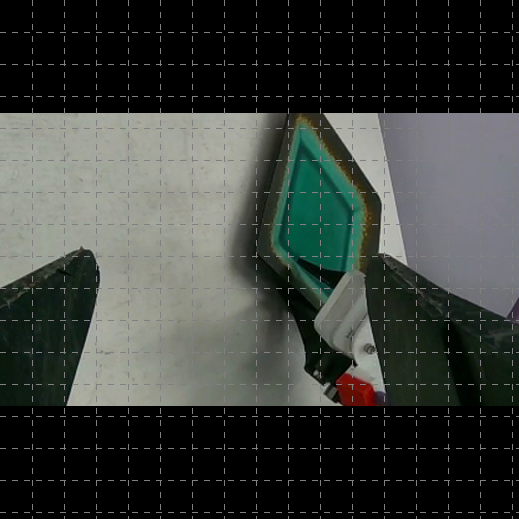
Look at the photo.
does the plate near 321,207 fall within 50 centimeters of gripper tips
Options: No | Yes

Yes

